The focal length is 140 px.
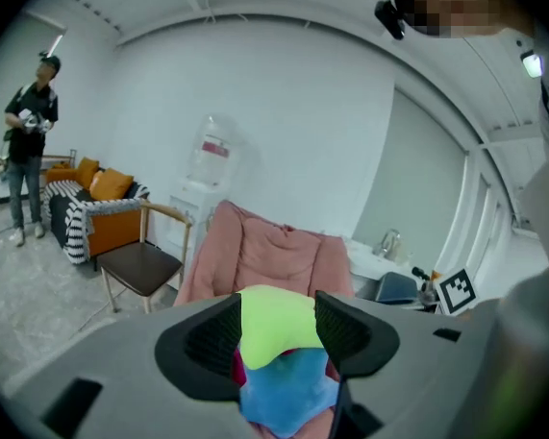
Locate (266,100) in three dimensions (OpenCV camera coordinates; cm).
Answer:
(-6.2, -93.4, 95.6)

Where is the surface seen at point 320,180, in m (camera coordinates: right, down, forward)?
(0.344, -0.296, 1.043)

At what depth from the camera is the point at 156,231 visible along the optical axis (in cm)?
118.4

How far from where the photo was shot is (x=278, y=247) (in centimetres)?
60.0

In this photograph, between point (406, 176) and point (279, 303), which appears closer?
point (279, 303)

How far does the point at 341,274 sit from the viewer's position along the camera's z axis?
0.585 meters

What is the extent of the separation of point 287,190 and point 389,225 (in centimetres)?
98.0

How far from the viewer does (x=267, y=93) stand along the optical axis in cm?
94.5

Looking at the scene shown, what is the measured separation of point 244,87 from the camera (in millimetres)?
939

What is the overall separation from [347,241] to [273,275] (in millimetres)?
699

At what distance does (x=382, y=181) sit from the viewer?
1048mm

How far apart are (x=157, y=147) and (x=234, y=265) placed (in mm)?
1346

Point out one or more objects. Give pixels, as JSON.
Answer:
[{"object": "person", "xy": [29, 148]}]

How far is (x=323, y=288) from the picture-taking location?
57.9 centimetres

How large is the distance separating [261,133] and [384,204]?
1171mm

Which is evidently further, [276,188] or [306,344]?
[276,188]

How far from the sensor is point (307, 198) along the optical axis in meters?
1.071

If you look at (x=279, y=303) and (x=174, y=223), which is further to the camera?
(x=174, y=223)
